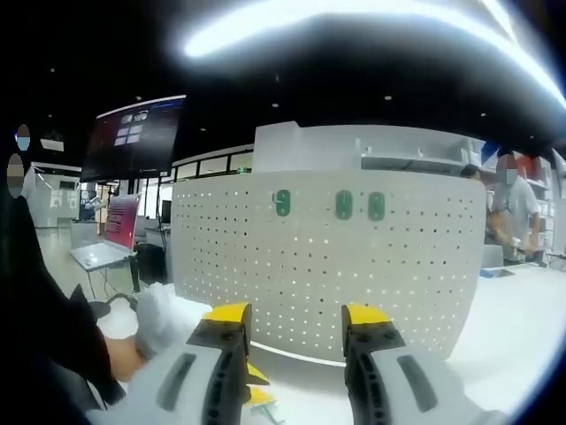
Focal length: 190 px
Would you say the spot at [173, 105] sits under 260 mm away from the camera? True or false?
False.

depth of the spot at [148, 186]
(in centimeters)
The depth is 437.1 cm.

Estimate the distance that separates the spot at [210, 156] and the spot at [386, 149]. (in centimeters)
Close to 377.0 cm.

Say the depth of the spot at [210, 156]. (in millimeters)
Looks like 4033 mm.

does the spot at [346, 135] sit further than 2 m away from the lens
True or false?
True.

